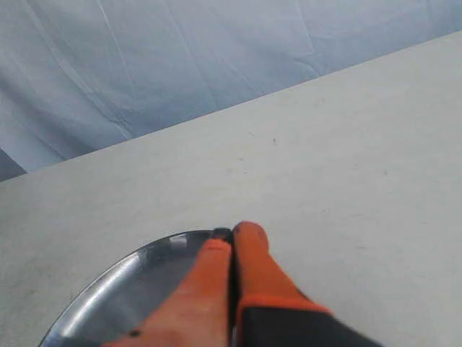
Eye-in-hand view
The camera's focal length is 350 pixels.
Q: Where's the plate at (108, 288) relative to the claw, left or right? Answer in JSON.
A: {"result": "left"}
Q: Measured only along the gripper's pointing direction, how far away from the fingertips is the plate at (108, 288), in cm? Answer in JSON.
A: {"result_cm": 22.8}
